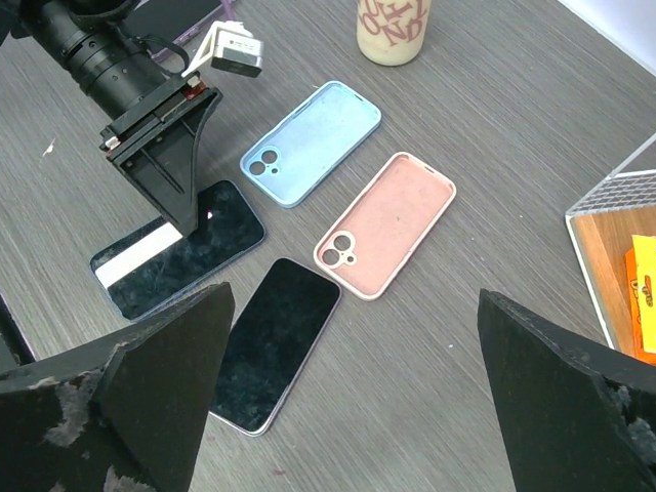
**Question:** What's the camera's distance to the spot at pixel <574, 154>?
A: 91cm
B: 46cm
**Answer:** B

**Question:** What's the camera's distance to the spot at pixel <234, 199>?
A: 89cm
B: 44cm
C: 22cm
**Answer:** B

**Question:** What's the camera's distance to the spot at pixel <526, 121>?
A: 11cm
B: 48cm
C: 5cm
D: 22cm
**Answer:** B

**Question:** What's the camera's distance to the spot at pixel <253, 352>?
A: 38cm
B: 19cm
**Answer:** A

